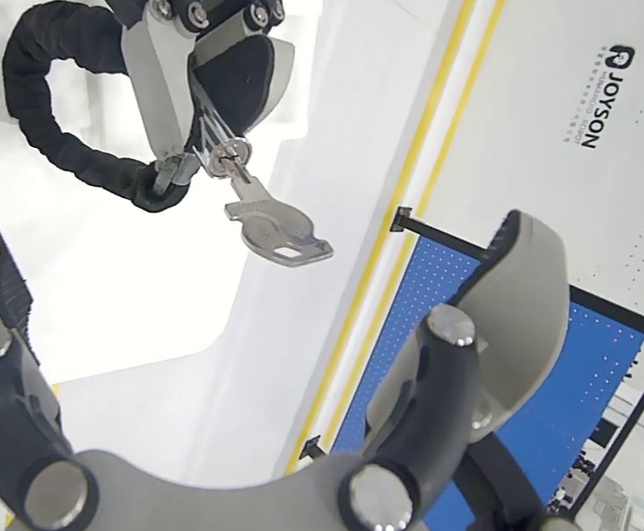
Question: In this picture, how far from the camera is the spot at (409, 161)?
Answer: About 2124 mm.

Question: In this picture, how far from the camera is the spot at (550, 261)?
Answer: About 99 mm.

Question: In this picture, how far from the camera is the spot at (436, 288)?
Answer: About 2395 mm.

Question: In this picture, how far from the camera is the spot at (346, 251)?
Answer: About 2123 mm.

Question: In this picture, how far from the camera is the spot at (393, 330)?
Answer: About 2547 mm.

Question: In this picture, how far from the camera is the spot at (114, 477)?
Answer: About 61 mm.

